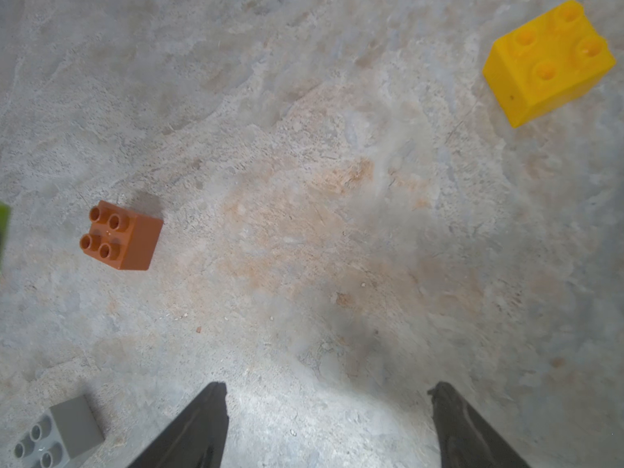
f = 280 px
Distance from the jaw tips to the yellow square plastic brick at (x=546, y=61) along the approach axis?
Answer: 65 mm
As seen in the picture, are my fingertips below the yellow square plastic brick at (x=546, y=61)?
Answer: Yes
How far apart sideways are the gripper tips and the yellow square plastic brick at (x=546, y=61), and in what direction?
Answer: Right: 86 mm
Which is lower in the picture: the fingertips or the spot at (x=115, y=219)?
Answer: The fingertips
